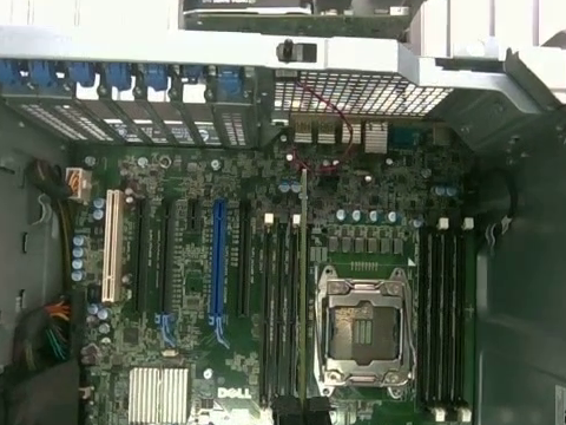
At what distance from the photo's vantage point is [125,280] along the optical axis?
1.152 feet

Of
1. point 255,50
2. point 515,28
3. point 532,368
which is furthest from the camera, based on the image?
point 515,28

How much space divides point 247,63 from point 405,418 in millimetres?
291

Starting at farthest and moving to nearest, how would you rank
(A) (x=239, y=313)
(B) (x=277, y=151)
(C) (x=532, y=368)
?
(B) (x=277, y=151)
(A) (x=239, y=313)
(C) (x=532, y=368)

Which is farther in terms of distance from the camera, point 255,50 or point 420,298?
point 420,298

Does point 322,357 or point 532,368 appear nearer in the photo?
point 532,368

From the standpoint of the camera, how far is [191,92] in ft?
0.884

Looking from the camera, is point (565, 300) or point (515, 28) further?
point (515, 28)

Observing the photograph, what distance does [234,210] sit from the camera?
370mm

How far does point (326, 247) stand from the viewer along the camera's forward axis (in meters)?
0.369

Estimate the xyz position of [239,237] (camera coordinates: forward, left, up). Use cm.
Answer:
(36.4, 3.4, -2.0)

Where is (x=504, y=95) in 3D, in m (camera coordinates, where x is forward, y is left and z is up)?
(0.250, -0.117, 0.062)

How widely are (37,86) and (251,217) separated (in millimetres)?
173

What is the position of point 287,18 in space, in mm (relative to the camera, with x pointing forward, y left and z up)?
(325, -3, 133)

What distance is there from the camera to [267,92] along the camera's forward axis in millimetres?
304

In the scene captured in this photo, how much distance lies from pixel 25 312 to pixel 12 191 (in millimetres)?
81

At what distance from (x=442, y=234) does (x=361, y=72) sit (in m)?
0.185

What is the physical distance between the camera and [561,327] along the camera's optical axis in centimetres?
25.4

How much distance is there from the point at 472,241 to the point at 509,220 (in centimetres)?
4.8

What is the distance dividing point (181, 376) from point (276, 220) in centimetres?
14.1

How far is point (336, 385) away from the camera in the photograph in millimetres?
356

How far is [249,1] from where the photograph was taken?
32.5 cm

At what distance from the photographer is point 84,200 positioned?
356 millimetres
